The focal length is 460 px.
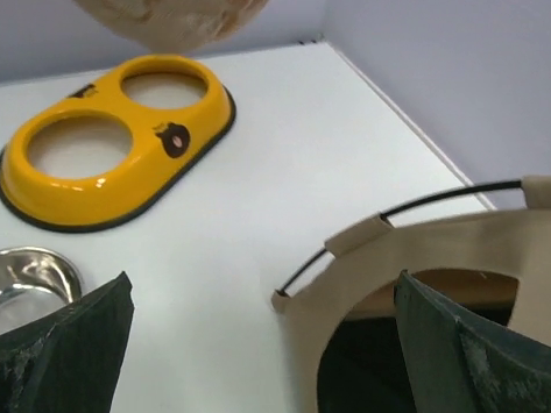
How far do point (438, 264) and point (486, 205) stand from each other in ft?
1.38

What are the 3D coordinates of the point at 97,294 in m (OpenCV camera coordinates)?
(-0.051, 0.025, 0.130)

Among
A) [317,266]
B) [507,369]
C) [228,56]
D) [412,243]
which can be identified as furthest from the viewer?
[228,56]

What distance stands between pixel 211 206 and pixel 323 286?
236 mm

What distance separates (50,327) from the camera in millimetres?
102

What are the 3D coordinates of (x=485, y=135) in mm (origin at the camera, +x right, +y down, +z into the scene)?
(305, -103, 664)

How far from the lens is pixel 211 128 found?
673mm

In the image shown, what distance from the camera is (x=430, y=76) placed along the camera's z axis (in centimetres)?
73.3

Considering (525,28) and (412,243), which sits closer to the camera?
(412,243)

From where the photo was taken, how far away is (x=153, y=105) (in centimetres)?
69.6

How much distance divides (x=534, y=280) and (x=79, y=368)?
0.23 meters

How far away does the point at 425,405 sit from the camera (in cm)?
11.7

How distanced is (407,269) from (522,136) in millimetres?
396

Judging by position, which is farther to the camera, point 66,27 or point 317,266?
point 66,27

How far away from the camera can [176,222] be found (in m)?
0.57

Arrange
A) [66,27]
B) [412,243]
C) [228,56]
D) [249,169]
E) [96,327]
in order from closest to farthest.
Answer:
[96,327], [412,243], [249,169], [66,27], [228,56]

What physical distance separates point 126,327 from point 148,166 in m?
0.46

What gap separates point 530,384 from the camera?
6.7 centimetres

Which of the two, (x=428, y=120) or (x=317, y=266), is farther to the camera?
(x=428, y=120)

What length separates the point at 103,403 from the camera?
12.3 centimetres

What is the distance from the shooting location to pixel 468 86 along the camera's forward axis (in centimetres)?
67.2

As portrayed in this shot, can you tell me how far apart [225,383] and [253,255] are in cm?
16.1

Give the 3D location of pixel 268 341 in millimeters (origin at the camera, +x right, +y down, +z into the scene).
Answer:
(-7, 144, 482)
